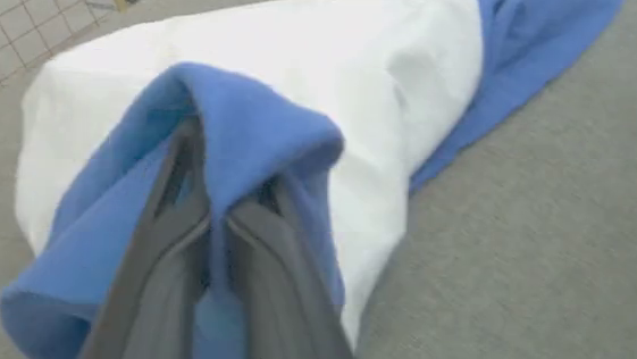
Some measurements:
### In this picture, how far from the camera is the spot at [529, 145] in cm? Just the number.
29.7

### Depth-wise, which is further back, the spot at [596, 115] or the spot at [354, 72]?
spot at [596, 115]

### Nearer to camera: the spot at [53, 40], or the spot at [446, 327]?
spot at [446, 327]

